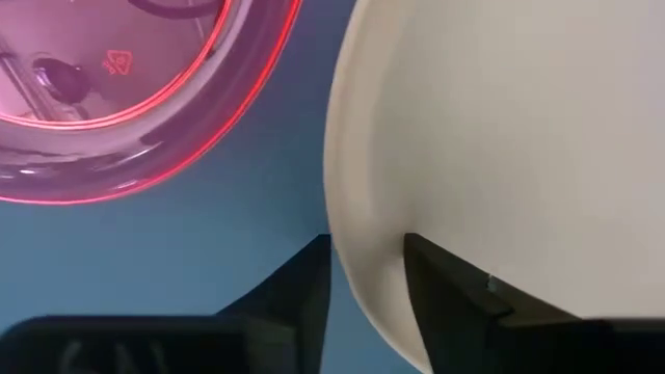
**Depth comparison between the surface at x=102, y=271 and the surface at x=642, y=194: which is farther?**
The surface at x=102, y=271.

**Which one is less deep in the scene, the surface at x=629, y=81 or the surface at x=26, y=266?**
The surface at x=629, y=81.

**Estimate how far the surface at x=102, y=271 lies from the surface at x=629, y=81 in the physical scene. (Unit: cm)**
About 17.7 centimetres.

**How much distance separates the camera from the surface at x=468, y=138 in cm?**
About 9.8 centimetres.

**How far off is the surface at x=26, y=266 from the surface at x=213, y=181 in cm?**
About 8.5 centimetres.

**Guess how far the surface at x=213, y=181 is from the lens. (Unit: cm)**
About 10.4 centimetres.

